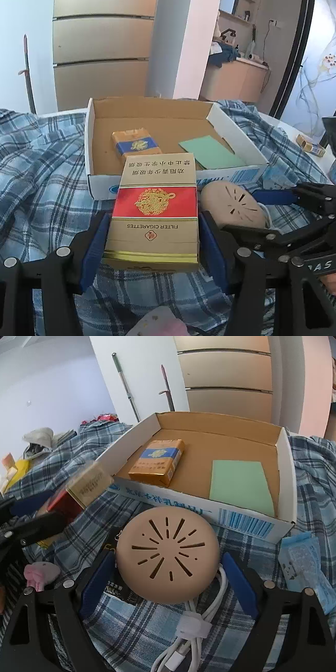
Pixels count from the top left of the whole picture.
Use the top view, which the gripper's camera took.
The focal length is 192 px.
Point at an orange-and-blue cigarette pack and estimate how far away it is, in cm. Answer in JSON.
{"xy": [137, 144], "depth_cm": 25.6}
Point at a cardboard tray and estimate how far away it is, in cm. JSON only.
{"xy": [104, 179], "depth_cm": 18.0}
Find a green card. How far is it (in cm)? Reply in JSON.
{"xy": [211, 152], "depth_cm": 29.4}
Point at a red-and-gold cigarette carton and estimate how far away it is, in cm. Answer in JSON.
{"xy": [154, 210], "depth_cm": 11.8}
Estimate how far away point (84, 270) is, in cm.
6.8
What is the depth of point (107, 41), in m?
0.805
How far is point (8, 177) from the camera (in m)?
0.177
